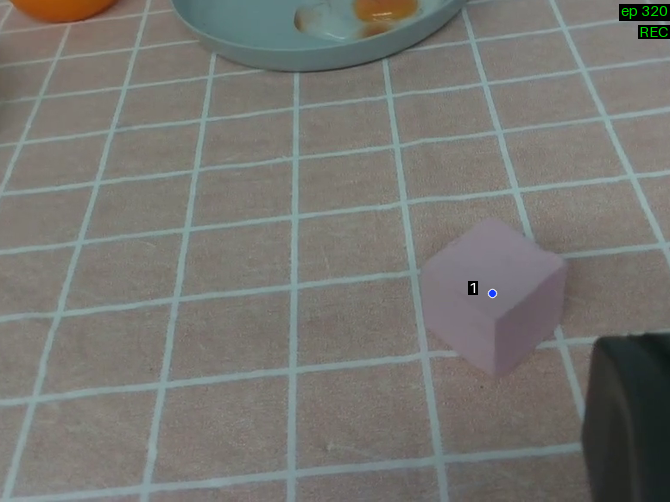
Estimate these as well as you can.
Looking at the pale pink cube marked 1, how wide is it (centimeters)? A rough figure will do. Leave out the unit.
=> 5
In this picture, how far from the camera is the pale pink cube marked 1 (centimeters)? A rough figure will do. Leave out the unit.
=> 25
